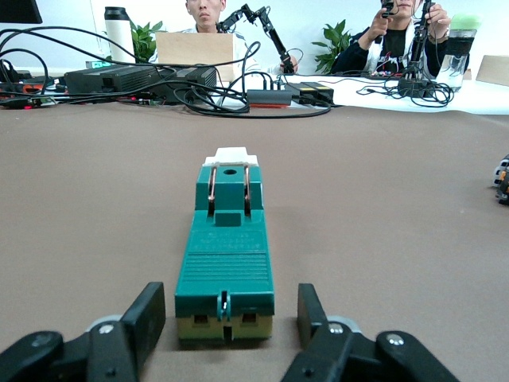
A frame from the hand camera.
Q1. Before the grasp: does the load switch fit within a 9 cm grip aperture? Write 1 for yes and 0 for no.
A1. 1

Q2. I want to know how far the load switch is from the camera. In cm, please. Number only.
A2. 14.8

